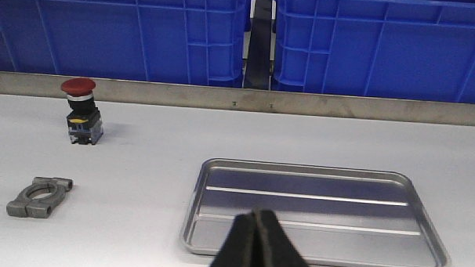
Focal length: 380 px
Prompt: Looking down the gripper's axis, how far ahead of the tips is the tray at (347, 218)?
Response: 225 millimetres.

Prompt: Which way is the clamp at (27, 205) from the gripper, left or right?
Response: Left.

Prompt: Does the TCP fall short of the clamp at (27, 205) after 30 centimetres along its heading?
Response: No.

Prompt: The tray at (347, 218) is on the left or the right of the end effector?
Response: Right.

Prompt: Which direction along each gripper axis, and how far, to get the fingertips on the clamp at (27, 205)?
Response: 205 millimetres left / 113 millimetres down / 215 millimetres forward.

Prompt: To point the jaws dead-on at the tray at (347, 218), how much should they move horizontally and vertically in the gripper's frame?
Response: 94 millimetres right / 137 millimetres down.

